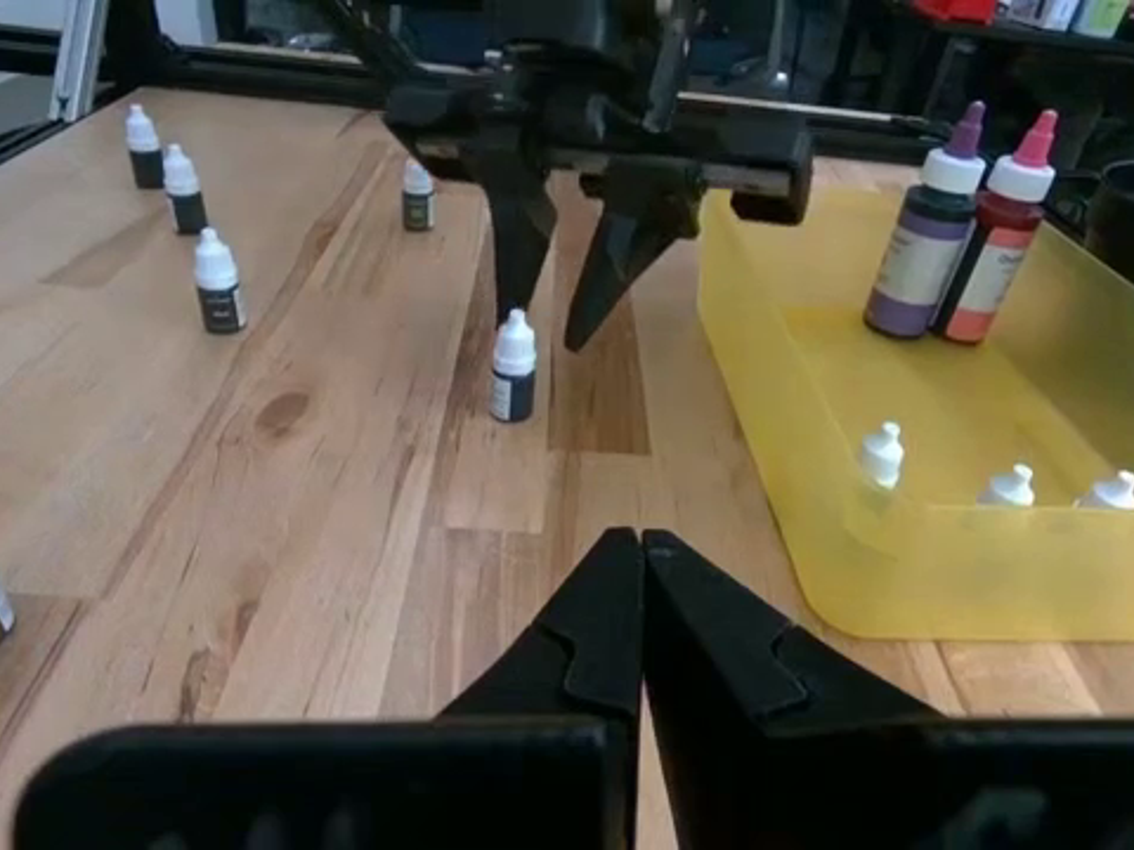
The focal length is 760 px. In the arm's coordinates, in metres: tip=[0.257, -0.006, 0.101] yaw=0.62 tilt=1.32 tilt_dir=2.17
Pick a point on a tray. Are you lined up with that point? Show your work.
Tray: at (915, 511)
Going straight down, the gripper lands: below the image
Error right in the image ≈ 0.097 m
Error up in the image ≈ 0.086 m
Image right, in the arm's axes = (cos(yaw), sin(yaw)) = (cos(0.62), sin(0.62)) = (0.814, 0.581)
Image up, in the arm's axes = (-sin(yaw), cos(yaw)) = (-0.581, 0.814)
Move = error right × image right + error up × image up = 0.097 × (0.814, 0.581) + 0.086 × (-0.581, 0.814) = (0.029, 0.126) m
Target = tip + move = (0.257, -0.006) + (0.029, 0.126) = (0.286, 0.120) m
Length of the move = √(0.029² + 0.126²) = 0.129 m
Lined up (within 0.02 m)? 0.129 ≥ 0.02, so no
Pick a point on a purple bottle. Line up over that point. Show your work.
Purple bottle: at (934, 218)
Going straight down, the gripper lands: below the image
Error right in the image ≈ 0.187 m
Error up in the image ≈ 0.303 m
Image right, in the arm's axes = (cos(yaw), sin(yaw)) = (cos(0.62), sin(0.62)) = (0.814, 0.581)
Image up, in the arm's axes = (-sin(yaw), cos(yaw)) = (-0.581, 0.814)
Move = error right × image right + error up × image up = 0.187 × (0.814, 0.581) + 0.303 × (-0.581, 0.814) = (-0.024, 0.355) m
Target = tip + move = (0.257, -0.006) + (-0.024, 0.355) = (0.233, 0.349) m
Length of the move = √((-0.024)² + 0.355²) = 0.356 m
Lined up before moving (within 0.02 m)? 0.356 ≥ 0.02, so no
